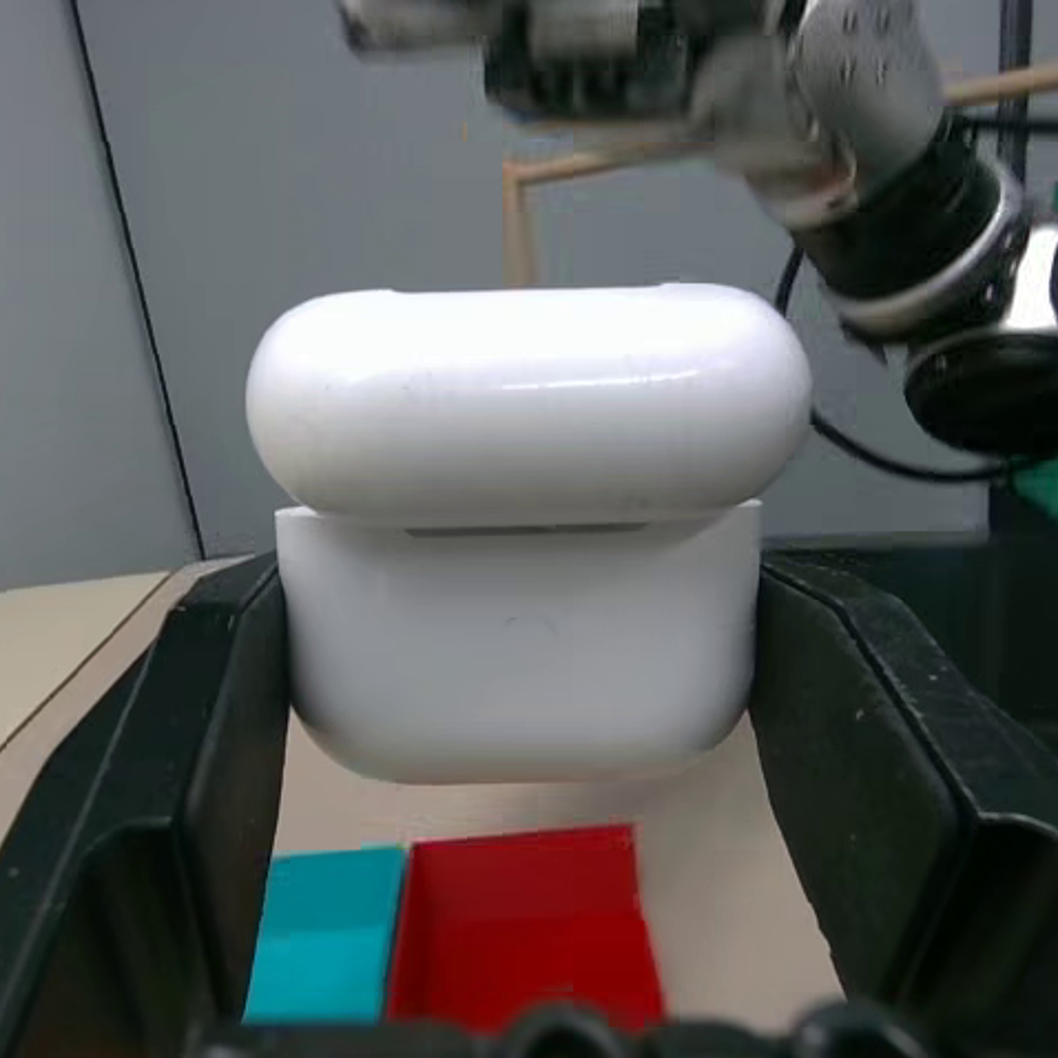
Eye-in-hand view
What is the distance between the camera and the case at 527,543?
~8.4 centimetres
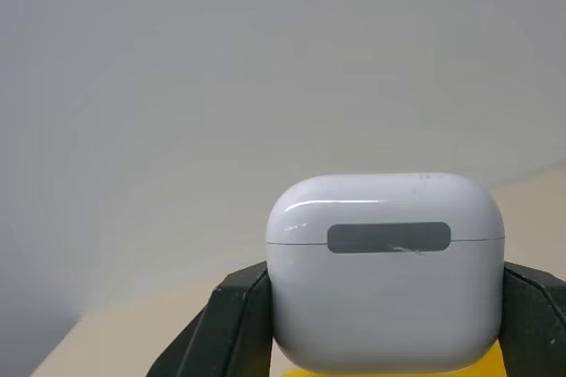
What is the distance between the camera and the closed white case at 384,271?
~8.6 centimetres
